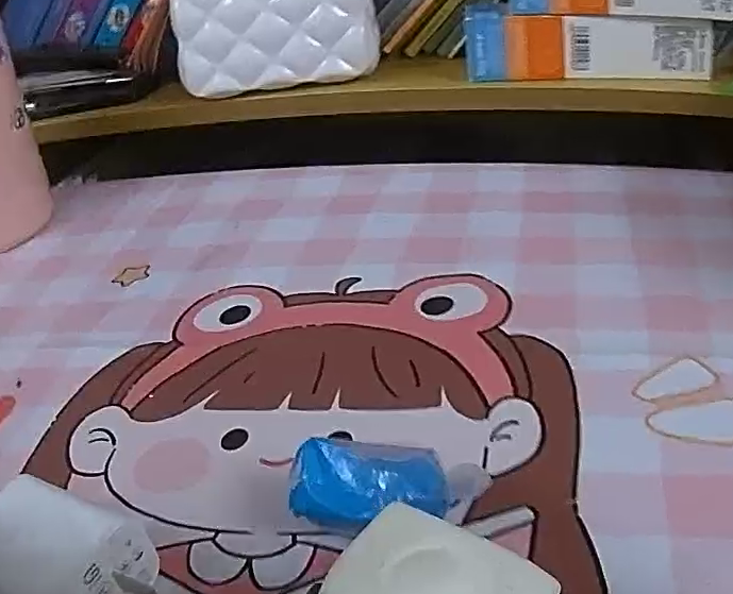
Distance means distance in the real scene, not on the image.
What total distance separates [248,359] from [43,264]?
0.595ft

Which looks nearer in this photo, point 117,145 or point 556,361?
point 556,361

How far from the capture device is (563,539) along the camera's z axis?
0.210 metres

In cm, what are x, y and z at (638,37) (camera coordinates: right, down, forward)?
(15.2, -15.4, 42.4)

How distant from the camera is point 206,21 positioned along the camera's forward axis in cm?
46.5

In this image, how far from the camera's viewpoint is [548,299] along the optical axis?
317mm

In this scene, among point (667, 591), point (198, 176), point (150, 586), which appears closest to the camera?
point (667, 591)

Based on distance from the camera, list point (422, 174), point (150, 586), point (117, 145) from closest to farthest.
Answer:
point (150, 586) < point (422, 174) < point (117, 145)

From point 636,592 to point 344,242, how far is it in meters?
0.233

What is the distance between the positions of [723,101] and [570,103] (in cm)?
8.8

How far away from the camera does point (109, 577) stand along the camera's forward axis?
0.198 m

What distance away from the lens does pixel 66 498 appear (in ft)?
0.701

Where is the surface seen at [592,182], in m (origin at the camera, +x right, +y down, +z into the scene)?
(0.119, -0.063, 0.411)

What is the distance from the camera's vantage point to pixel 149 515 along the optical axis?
240 mm

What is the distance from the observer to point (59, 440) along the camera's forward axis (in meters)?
0.281

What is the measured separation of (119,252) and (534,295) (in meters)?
0.223

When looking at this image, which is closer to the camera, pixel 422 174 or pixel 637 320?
pixel 637 320

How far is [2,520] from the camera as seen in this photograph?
209mm

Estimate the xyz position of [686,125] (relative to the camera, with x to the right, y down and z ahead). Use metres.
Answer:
(0.190, -0.109, 0.448)

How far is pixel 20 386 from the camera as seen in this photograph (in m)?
0.318

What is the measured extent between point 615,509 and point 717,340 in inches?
3.91

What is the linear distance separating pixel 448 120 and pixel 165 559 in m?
0.330

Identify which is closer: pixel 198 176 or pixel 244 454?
pixel 244 454
